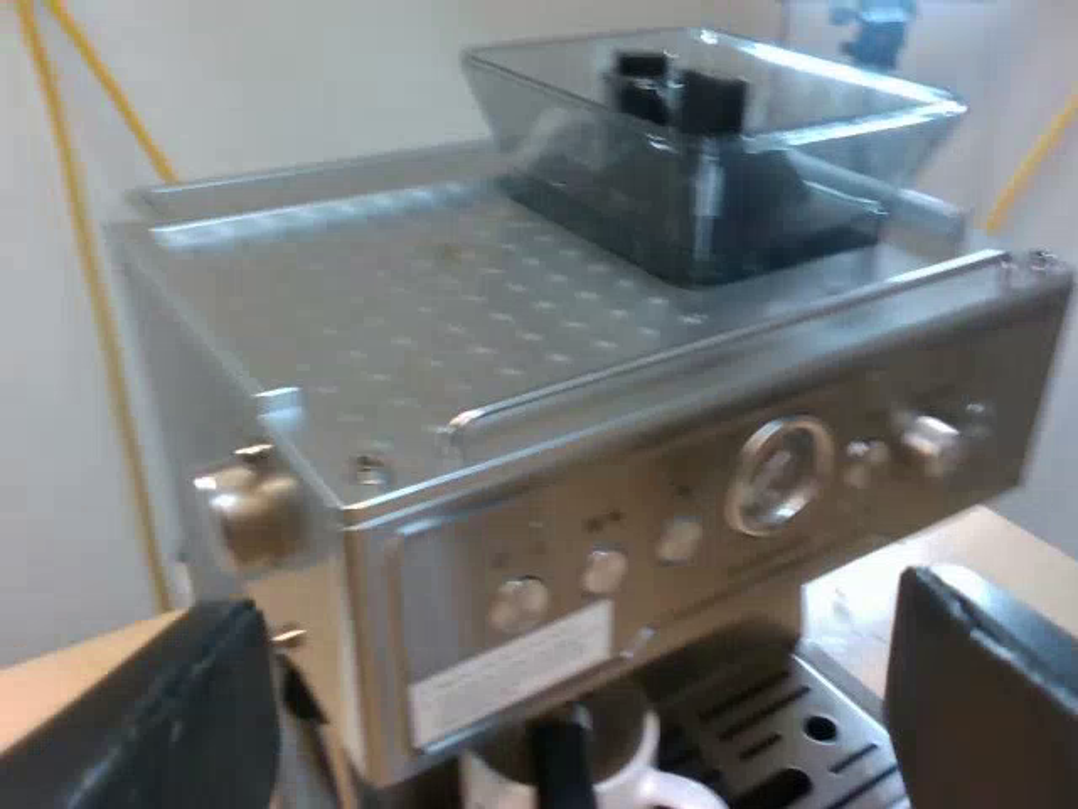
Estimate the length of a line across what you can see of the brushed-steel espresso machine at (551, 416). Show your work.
Actual span ≈ 35.3 cm
Edges: (156, 415), (1034, 419)
Span in the image = √((1034 - 156)² + (419 - 415)²) = 878 px
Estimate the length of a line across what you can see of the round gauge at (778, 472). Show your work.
Actual span ≈ 4.5 cm
Edges: (734, 528), (819, 422)
Span in the image = √((819 - 734)² + (528 - 422)²) = 136 px
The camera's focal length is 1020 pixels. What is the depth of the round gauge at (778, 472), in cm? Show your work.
Depth = focal length · actual span / span in the image = 1020 · 4.5 / 136 = 33.8 cm
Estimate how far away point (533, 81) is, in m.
0.412
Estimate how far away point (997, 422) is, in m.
0.402
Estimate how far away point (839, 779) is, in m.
0.512
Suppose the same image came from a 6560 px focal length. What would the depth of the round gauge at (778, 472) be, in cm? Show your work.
Depth = focal length · actual span / span in the image = 6560 · 4.5 / 136 = 217.1 cm
